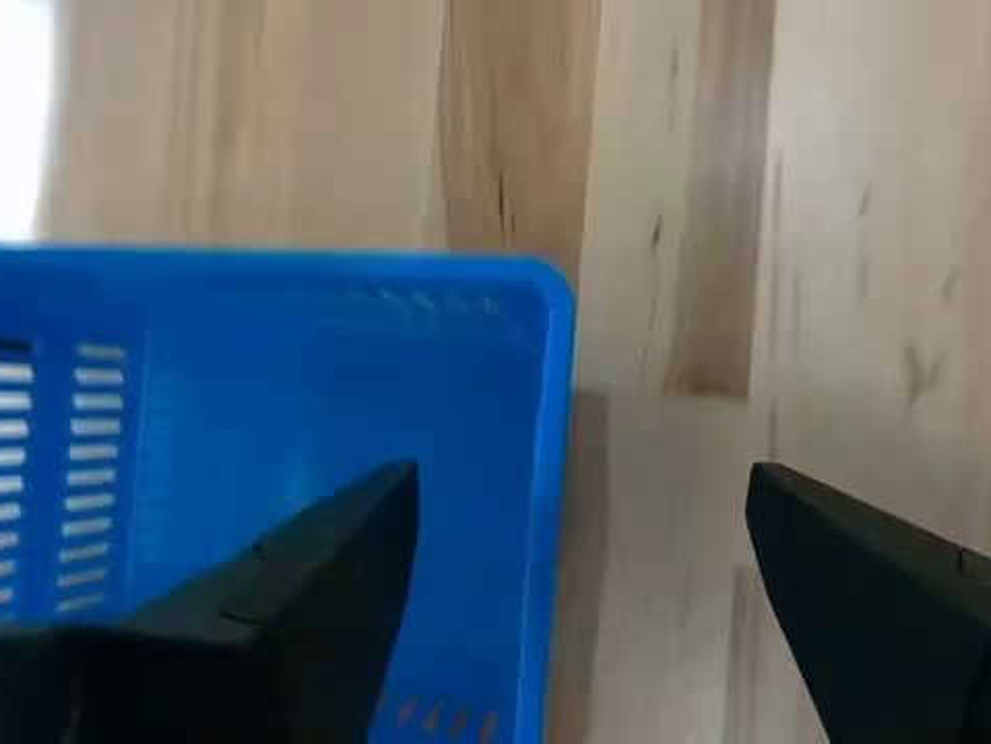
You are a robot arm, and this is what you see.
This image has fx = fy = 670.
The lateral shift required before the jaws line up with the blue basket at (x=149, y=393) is 128 millimeters to the left.
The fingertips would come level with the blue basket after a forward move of 91 millimeters.
